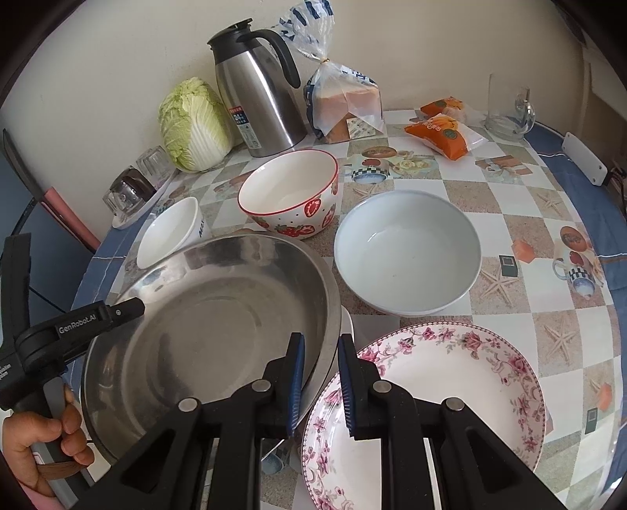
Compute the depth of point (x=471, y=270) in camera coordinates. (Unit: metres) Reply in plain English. Point (x=471, y=270) has a depth from the camera of 0.144 m.
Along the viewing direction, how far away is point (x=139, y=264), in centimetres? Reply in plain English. Point (x=139, y=264) lies at roughly 24.1 cm from the camera.
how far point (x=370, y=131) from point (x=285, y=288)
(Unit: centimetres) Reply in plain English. Straight-line distance, point (x=370, y=131) to point (x=285, y=288): 31.7 cm.
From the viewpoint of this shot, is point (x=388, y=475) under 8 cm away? yes
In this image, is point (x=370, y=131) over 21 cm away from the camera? yes
